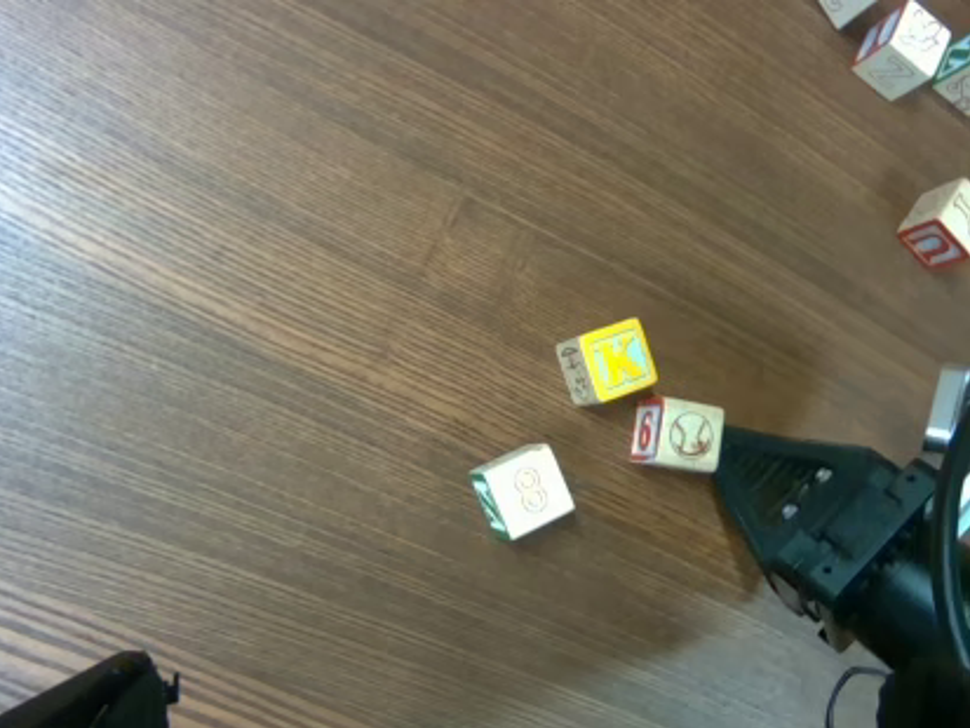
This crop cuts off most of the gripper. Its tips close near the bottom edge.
(1) does the yellow cube at x=609, y=355 fall within 30 cm of gripper tips
Answer yes or no.
Solution: Yes.
(2) does the pale cube at x=520, y=482 fall within 10 cm of gripper tips
Answer yes or no.
Solution: No.
(3) does the baseball cube at x=682, y=426 fall within 11 cm of gripper tips
Answer yes or no.
Solution: No.
